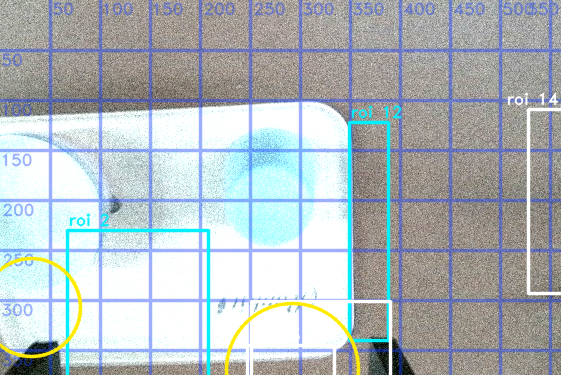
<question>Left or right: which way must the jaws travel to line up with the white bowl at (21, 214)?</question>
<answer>left</answer>
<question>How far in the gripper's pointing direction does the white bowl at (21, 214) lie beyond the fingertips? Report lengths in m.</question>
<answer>0.255 m</answer>
